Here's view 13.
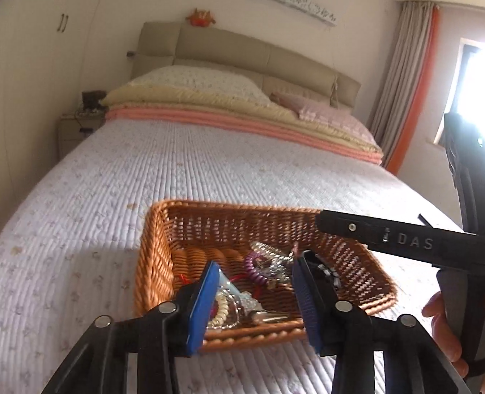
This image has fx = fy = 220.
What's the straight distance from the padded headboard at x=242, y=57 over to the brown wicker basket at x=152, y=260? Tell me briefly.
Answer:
They're about 1.596 m apart.
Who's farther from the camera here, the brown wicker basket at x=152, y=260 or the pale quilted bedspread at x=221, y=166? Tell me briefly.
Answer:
That would be the pale quilted bedspread.
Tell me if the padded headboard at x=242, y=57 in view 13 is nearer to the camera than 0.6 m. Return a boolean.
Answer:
false
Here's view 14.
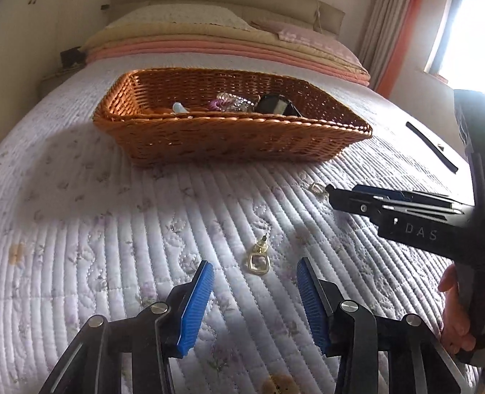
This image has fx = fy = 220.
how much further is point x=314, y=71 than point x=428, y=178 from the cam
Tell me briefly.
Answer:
My estimate is 0.740 m.
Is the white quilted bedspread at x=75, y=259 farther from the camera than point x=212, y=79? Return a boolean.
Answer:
false
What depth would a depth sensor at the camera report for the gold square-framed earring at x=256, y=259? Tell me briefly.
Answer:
Depth: 0.146 m.
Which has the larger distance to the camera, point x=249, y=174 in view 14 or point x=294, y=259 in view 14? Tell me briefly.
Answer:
Point x=249, y=174 in view 14.
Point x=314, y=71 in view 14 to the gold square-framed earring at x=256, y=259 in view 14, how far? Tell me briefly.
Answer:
Straight line: 1.248 m.
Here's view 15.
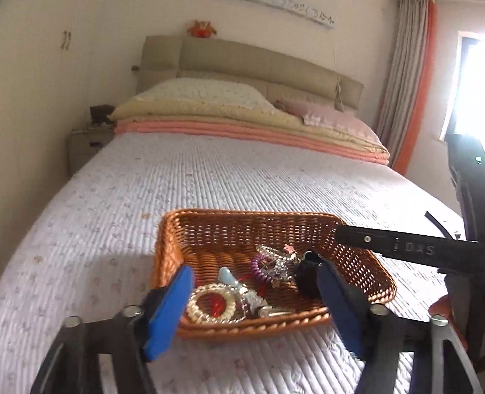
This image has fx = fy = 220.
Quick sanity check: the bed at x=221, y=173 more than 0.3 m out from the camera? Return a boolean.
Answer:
true
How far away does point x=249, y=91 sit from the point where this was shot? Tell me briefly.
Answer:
1.128 m from the camera.
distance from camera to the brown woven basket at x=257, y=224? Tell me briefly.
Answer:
It's roughly 0.325 m from the lens.
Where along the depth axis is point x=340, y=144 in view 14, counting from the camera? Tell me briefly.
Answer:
About 0.222 m.
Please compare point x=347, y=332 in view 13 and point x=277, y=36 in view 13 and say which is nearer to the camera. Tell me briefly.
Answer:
Point x=347, y=332 in view 13 is nearer the lens.
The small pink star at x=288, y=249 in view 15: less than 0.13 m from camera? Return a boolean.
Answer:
false
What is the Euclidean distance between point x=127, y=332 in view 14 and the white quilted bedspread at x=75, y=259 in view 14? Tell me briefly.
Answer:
It's about 0.089 m.
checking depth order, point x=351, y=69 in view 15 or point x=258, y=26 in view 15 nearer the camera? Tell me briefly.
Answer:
I'd say point x=258, y=26 in view 15.
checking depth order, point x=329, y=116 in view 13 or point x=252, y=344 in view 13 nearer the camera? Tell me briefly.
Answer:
Closer: point x=252, y=344 in view 13
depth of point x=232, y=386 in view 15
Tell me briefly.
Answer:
Depth: 0.153 m.
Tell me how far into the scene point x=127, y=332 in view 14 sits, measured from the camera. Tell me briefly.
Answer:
It's roughly 0.063 m from the lens.
